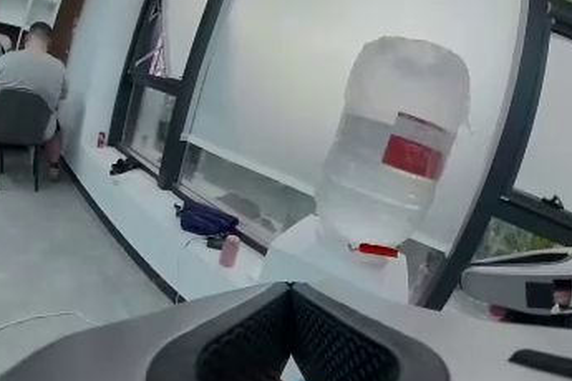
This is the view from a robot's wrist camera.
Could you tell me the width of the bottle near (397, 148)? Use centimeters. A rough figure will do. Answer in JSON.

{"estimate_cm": 23}

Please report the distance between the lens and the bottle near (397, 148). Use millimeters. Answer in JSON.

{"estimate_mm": 430}

